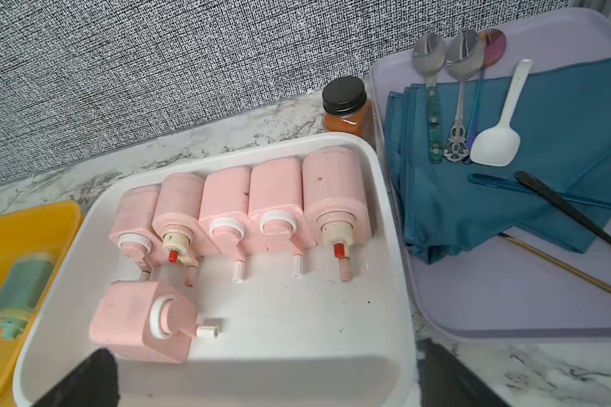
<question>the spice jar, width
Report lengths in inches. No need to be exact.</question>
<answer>About 2 in</answer>
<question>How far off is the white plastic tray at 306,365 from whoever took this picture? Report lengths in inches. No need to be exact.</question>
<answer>About 11 in</answer>
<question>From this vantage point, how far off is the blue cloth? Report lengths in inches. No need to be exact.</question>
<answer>About 12 in</answer>
